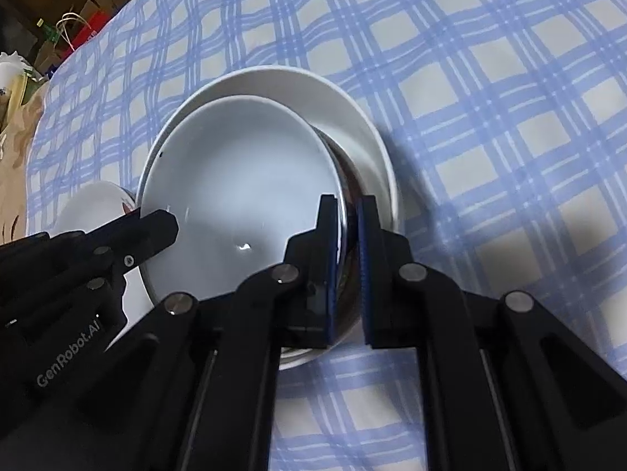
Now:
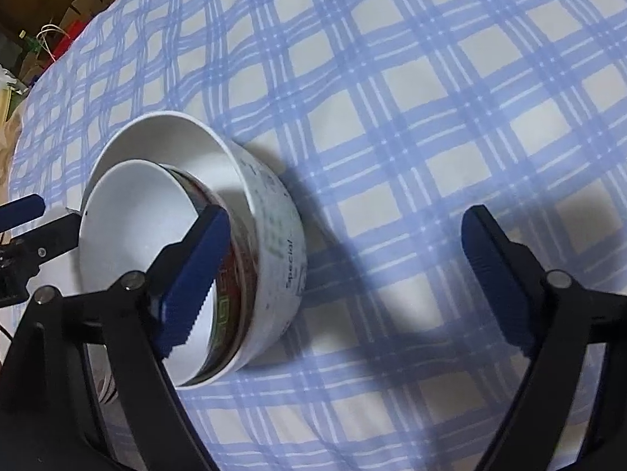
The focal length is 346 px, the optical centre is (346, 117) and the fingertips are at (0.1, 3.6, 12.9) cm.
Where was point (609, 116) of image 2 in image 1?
out of view
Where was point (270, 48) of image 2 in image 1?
[349, 25]
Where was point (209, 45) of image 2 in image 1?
[277, 22]
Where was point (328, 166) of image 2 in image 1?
[426, 131]
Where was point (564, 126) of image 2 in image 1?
[624, 101]
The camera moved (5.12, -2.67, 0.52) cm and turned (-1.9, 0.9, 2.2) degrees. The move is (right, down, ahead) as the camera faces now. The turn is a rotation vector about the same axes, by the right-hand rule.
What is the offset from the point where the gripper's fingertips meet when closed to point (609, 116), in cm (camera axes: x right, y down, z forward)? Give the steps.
Match in image 1: out of view, so can't triangulate
Depth by eye ≈ 14.8 cm
Right of the camera ≈ 14.4 cm
Down from the camera ≈ -0.1 cm
Offset = (right, down, depth) - fingertips = (14.4, -0.1, 14.8) - (0.1, 3.6, 12.9) = (14.3, -3.7, 1.9) cm
Between the fingers? no
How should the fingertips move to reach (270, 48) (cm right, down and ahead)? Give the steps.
Match in image 1: (349, 25)
Lens distortion: small
Without the rotation = (349, 25) rotated by (1.9, -0.9, -2.2) degrees = (340, 13)
Parallax in x = 340 - 270 = 70 px
Pixels from centre = 340 - 346 = -6 px
Depth = (focal length * move right - pixels from centre * move ahead) / parallax = (346 * 5.12 - (-6) * 0.52) / 70 = (1771.52 - (-3.12)) / 70 = 1774.64 / 70 = 25.4 cm
Right of the camera ≈ -5.7 cm
Down from the camera ≈ -5.1 cm
Offset = (right, down, depth) - fingertips = (-5.7, -5.1, 25.4) - (0.1, 3.6, 12.9) = (-5.8, -8.7, 12.5) cm
Between the fingers? no
